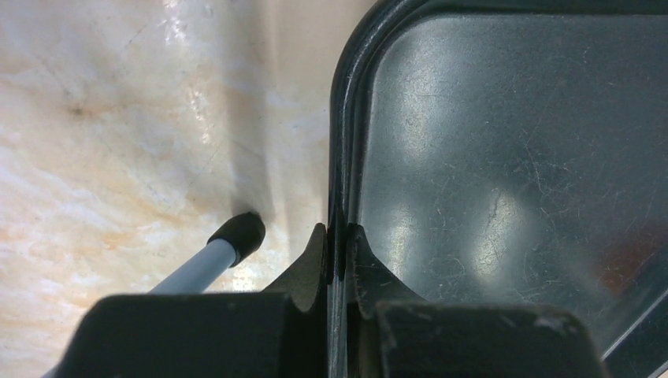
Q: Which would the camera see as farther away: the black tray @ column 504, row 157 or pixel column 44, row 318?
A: pixel column 44, row 318
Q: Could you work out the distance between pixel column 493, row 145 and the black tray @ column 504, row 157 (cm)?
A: roughly 0.9 cm
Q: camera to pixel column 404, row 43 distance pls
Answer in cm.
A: roughly 12.1 cm
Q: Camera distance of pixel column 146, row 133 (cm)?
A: roughly 14.1 cm
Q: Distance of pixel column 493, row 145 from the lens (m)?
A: roughly 0.146 m
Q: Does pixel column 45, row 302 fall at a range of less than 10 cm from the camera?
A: no
